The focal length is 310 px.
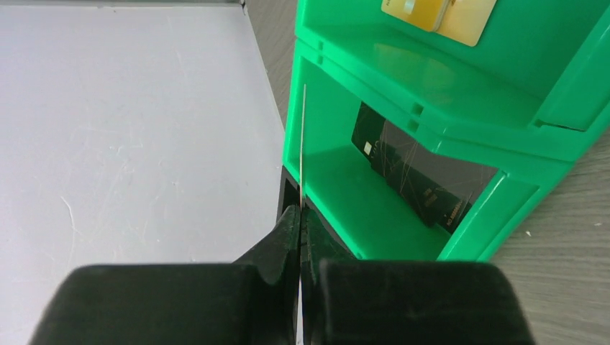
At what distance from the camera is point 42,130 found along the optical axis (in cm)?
39.5

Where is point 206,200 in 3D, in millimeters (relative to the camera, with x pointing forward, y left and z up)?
(468, 149, -38)

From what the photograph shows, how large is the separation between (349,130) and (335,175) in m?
0.052

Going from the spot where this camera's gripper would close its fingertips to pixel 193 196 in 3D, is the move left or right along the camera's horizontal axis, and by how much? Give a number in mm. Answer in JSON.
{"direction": "left", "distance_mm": 164}

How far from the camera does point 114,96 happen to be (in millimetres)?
437

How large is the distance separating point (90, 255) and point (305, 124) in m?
0.338

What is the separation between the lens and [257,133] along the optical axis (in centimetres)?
51.8

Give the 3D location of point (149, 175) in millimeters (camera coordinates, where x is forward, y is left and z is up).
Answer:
(440, 221, -1)

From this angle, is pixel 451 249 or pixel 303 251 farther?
pixel 451 249

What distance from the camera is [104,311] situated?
0.031 metres

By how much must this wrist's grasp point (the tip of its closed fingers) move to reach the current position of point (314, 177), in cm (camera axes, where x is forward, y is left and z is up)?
(12.8, -1.1, 1.5)

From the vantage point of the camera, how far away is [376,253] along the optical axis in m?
0.224

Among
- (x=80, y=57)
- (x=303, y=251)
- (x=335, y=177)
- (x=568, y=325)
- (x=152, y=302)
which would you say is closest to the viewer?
(x=152, y=302)

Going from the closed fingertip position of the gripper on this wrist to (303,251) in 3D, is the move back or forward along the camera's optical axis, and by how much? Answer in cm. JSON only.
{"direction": "back", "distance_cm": 6.0}

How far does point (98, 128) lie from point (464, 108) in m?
0.454

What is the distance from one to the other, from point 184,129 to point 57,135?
0.515 ft

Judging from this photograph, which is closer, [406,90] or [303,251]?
[303,251]

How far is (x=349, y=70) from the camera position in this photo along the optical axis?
18.5 cm

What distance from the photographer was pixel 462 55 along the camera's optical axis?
20.0 cm

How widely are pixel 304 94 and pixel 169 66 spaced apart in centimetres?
32.7

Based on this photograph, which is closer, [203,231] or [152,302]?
[152,302]

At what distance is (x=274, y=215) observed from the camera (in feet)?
1.662

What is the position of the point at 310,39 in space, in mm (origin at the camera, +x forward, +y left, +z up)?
(211, -4, 92)

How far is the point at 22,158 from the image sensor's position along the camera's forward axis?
38.2cm

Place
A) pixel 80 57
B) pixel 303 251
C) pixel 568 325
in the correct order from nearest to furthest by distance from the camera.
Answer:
pixel 303 251 → pixel 568 325 → pixel 80 57

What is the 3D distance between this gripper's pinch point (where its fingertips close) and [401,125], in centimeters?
6.9

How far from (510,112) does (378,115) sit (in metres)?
0.130
